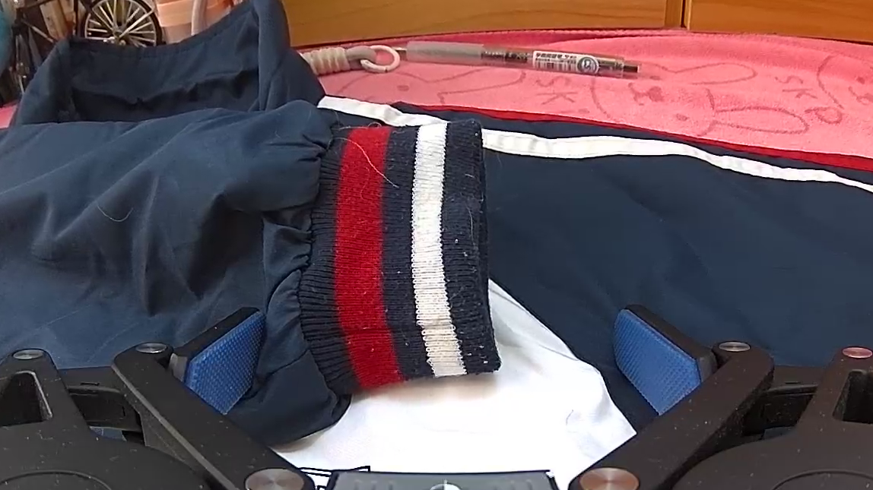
Q1. Suppose a radar at the camera lens pinged once. Would the echo off the striped cuff arrive before the echo off the model bicycle?
Options: yes | no
A1. yes

Q2. The arm sets a ruler down so it separates the striped cuff from the model bicycle. Which side of the ruler is the model bicycle on in the image, right or left?
Options: right | left
A2. left

Q3. The model bicycle would linger in the frame longest under a pan in which direction, left or right?
Options: right | left
A3. left

Q4. Suppose scene points in front of the lens get negative z values. Which object's z is the maximum of the two, the striped cuff or the model bicycle?
Options: the model bicycle | the striped cuff
A4. the striped cuff

